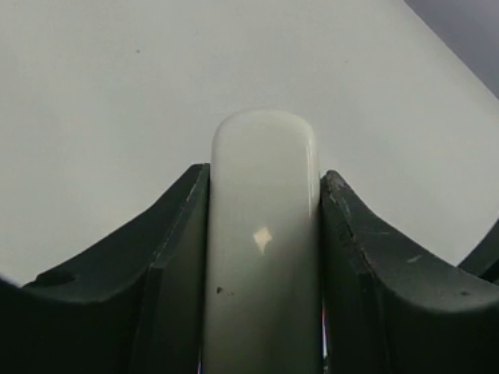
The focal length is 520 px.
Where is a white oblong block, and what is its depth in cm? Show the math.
Location: (262, 287)
Opposite edges: (206, 272), (319, 272)
Size in pixels = 319 - 206 = 113 px
Real size: about 2.5 cm
Depth = focal length * real size / size in pixels = 520 * 2.5 / 113 = 11.5 cm
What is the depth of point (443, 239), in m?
0.522
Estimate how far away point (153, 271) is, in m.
0.079
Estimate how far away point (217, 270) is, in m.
0.118
